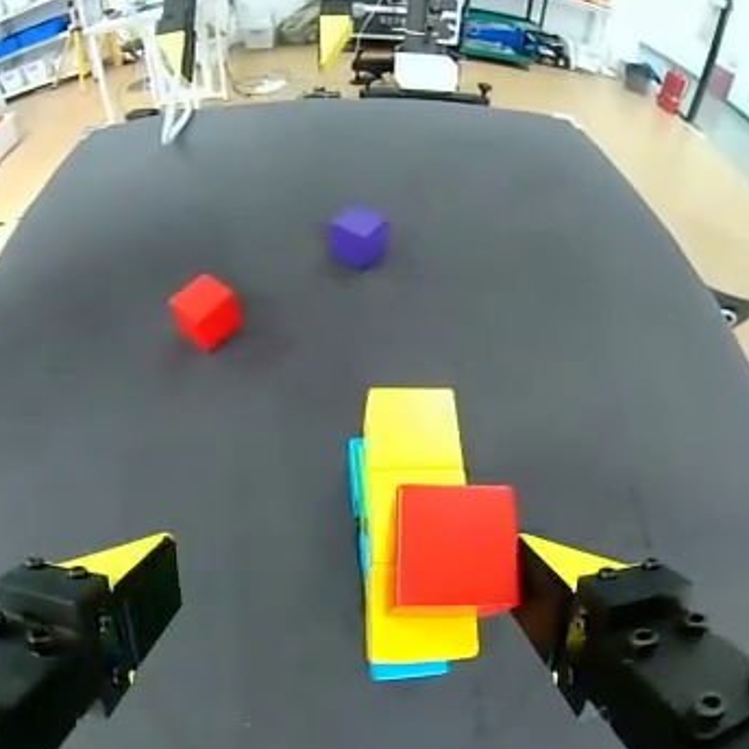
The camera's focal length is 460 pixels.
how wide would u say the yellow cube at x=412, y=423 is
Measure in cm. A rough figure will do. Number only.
3

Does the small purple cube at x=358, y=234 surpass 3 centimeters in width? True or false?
True

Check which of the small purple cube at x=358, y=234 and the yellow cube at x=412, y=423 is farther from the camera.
small purple cube

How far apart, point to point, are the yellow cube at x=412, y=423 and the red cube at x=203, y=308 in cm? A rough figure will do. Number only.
17

